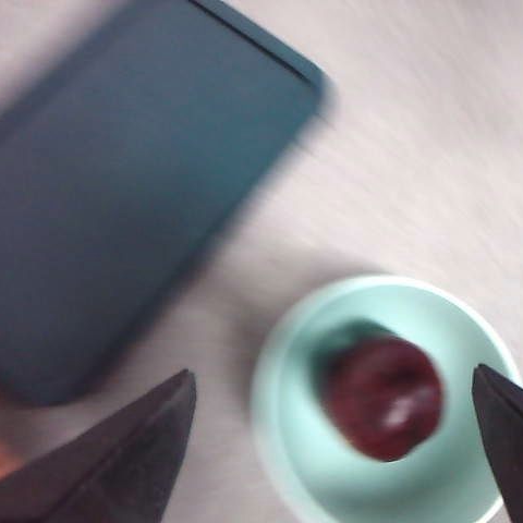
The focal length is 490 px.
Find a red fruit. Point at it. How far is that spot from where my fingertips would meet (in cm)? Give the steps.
Where the fingertips would meet: at (340, 380), depth ≈ 12.3 cm
Red fruit: at (382, 387), depth ≈ 22.6 cm
Forward = object depth − fingertip depth = 22.6 − 12.3 = 10.3 cm
Right of the fingertips ≈ 2.0 cm
Down from the fingertips ≈ 2.8 cm
Distance = √(forward² + right² + down²) = √(10.3² + 2.0² + 2.8²) = 10.9 cm
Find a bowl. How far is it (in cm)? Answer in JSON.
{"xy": [348, 485], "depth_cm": 25.7}
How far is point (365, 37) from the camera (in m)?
0.350
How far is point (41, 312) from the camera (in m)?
0.273
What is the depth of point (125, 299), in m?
0.279
